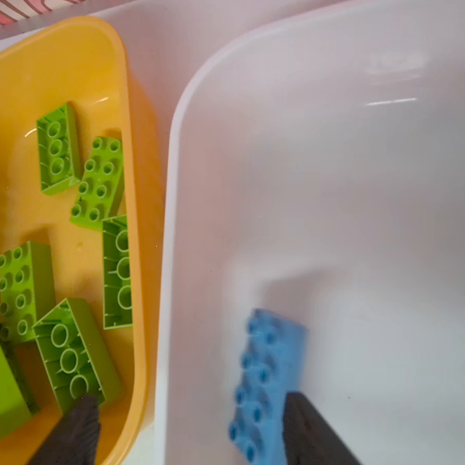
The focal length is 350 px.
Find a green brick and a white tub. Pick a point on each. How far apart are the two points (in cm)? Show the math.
Green brick: at (79, 366), depth ≈ 20.8 cm
White tub: at (423, 183), depth ≈ 17.8 cm
Gap across the image ≈ 21.1 cm
Depth gap = 20.8 − 17.8 = 3.0 cm
Total distance = √(gap across the image² + depth gap²) = √(21.1² + 3.0²) = 21.3 cm
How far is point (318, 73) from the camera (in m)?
0.180
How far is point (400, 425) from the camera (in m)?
0.159
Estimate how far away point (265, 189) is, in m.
0.208
